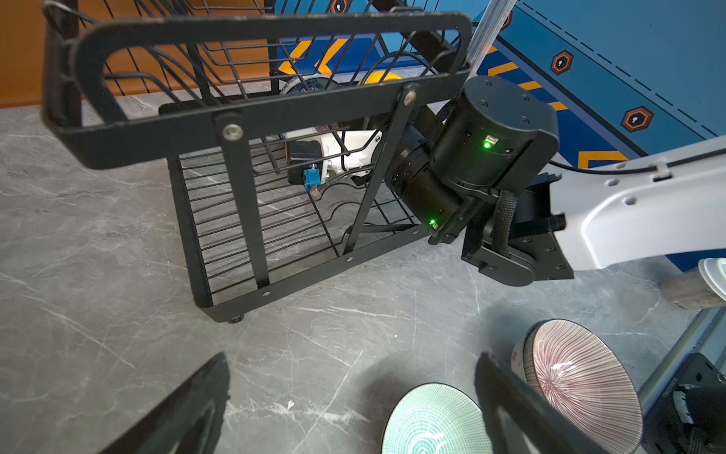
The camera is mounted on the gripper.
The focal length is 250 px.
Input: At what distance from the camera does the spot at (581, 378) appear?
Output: approximately 0.298 meters
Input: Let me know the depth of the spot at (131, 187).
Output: approximately 0.348 meters
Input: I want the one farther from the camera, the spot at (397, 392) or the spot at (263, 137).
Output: the spot at (397, 392)
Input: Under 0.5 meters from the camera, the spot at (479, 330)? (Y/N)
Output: Y
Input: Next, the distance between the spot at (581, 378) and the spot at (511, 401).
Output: approximately 0.334 meters
